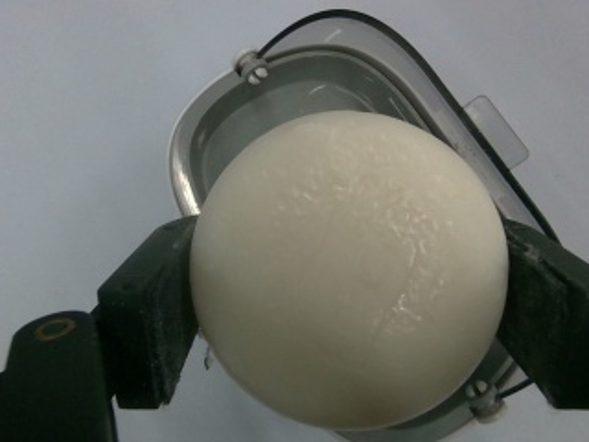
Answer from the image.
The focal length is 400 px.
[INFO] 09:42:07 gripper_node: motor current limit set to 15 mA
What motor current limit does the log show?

15 mA

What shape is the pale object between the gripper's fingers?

Round, like a ball.

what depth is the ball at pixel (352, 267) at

73 mm

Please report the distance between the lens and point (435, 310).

72 mm

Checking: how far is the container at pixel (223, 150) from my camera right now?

134 mm

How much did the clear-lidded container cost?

Can't tell from the photo.

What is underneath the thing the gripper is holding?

A grey container with a clear lid is beneath the held object.

